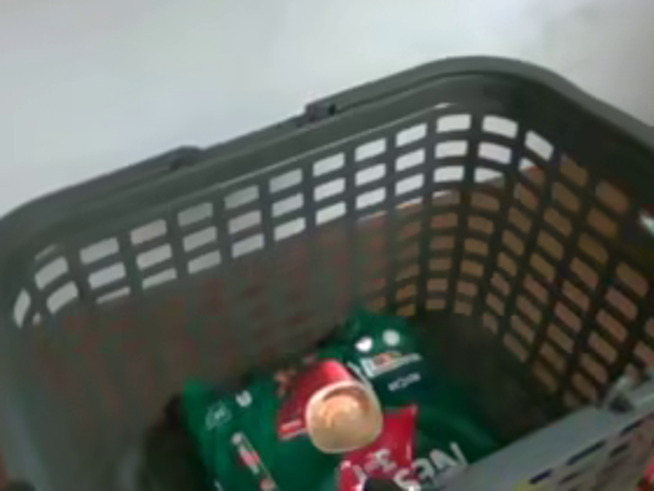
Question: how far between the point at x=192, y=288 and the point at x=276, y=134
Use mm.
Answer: 130 millimeters

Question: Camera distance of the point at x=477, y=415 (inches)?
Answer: 21.8 inches

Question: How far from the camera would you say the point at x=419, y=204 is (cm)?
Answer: 63.6 centimeters

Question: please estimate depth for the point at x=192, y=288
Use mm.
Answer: 559 millimeters

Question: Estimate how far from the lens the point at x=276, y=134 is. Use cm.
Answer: 53.2 centimeters

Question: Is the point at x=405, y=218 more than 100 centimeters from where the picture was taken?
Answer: no

